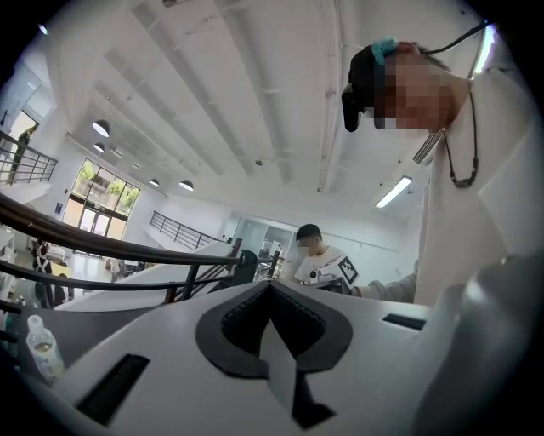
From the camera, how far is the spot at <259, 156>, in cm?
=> 356.6 cm.
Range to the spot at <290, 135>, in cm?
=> It's about 251.8 cm away.
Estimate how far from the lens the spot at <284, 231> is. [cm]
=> The spot at <284, 231> sits about 519.5 cm away.
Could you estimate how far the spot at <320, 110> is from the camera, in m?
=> 1.747 m.
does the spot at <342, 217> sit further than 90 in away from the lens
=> yes
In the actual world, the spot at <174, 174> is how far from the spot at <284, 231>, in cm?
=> Somewhere around 606.5 cm.
